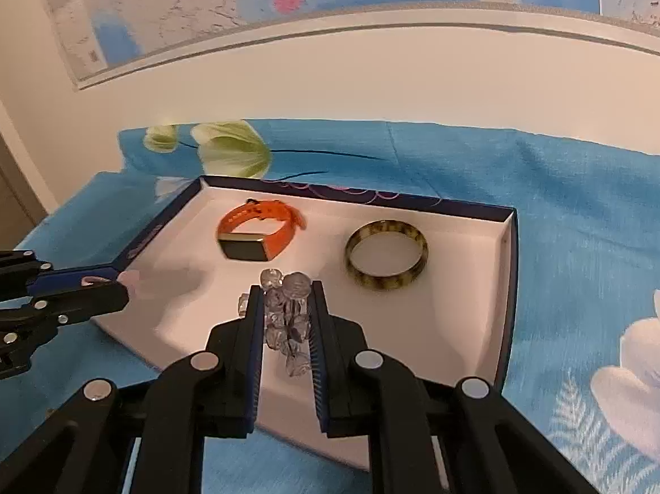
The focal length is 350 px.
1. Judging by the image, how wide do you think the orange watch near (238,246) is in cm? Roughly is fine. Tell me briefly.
Best guess: 7 cm.
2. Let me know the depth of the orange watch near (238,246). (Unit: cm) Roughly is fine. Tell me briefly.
Close to 27 cm.
